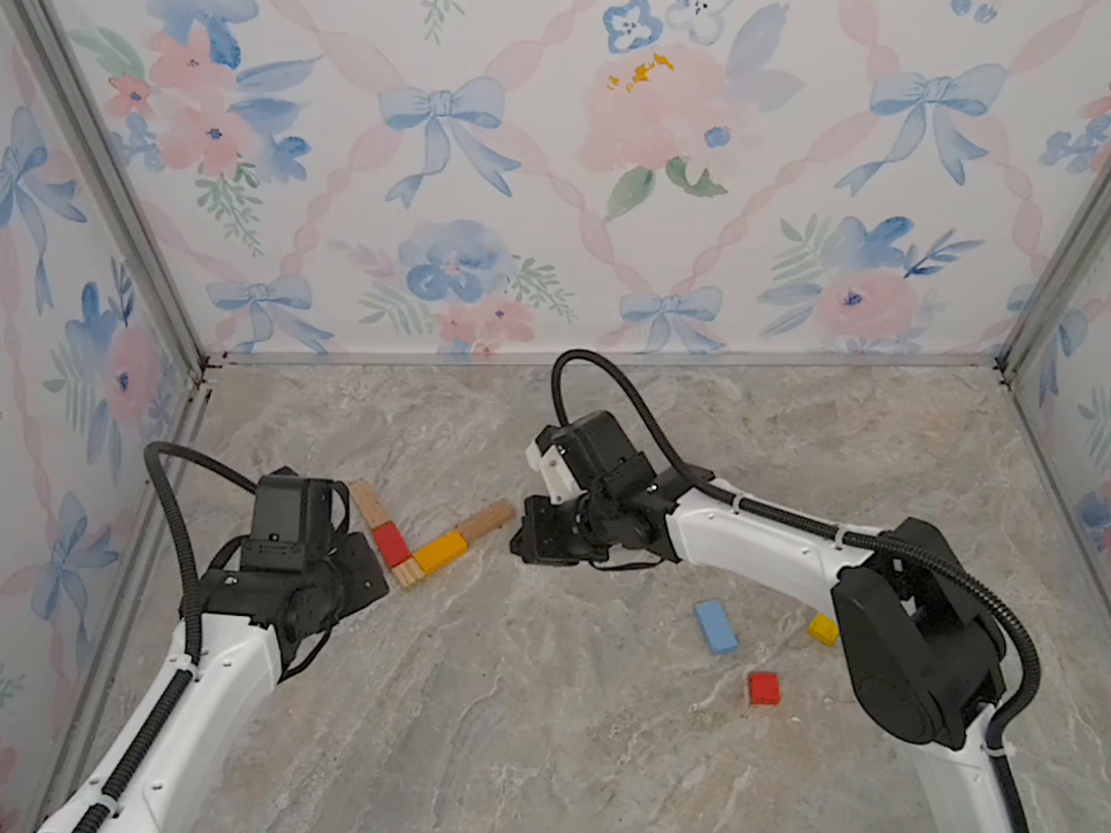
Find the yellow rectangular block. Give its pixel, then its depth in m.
(442, 550), 1.027 m
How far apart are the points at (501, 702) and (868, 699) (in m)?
0.436
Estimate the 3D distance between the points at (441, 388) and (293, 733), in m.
0.503
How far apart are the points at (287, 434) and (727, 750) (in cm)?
68.3
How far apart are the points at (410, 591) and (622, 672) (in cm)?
26.1
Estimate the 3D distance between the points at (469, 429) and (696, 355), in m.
0.363
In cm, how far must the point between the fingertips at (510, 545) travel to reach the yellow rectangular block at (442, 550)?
10.9
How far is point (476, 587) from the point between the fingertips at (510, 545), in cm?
8.2
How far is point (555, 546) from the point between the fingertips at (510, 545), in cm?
10.4
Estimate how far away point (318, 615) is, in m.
0.648
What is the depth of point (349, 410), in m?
1.176
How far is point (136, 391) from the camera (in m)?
1.129
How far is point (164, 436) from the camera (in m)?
1.210
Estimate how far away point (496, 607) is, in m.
0.988
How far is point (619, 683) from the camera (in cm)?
93.0
